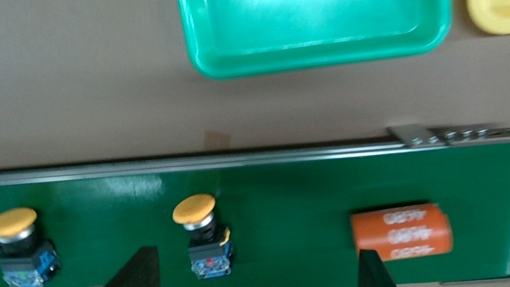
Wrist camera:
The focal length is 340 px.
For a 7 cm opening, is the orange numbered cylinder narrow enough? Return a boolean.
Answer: true
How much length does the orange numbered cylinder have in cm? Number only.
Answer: 8.6
